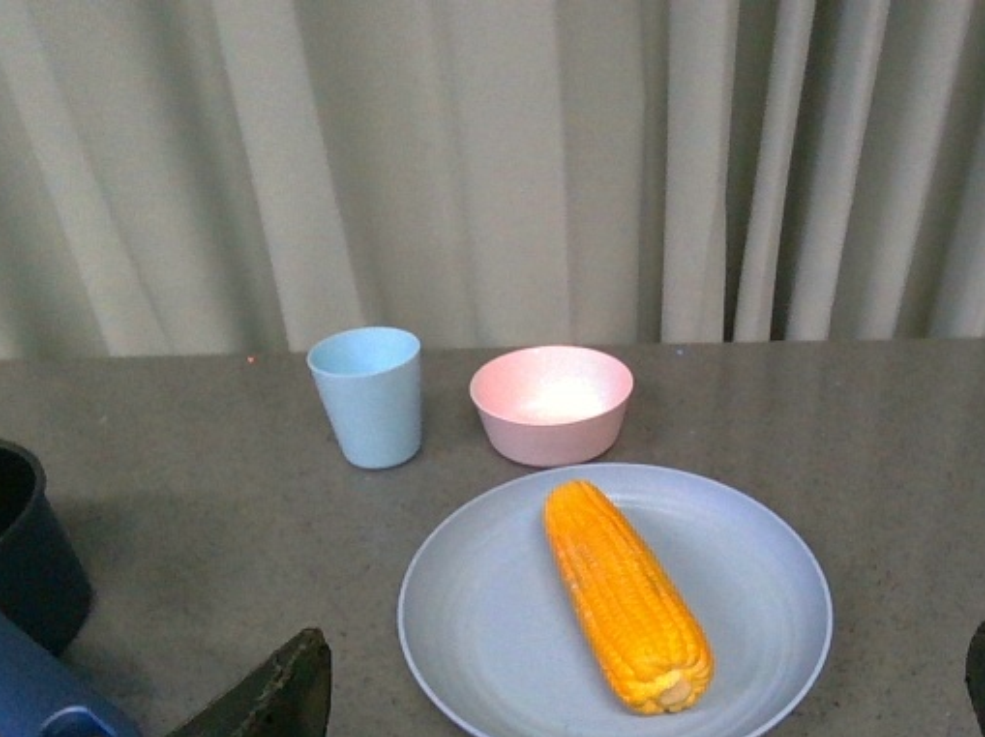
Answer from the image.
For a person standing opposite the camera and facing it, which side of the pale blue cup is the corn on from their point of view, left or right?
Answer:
Left
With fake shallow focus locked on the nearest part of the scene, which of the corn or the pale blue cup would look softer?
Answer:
The pale blue cup
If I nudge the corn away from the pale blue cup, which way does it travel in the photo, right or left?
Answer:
Right
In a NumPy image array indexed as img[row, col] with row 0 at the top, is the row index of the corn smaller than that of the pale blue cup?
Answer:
No
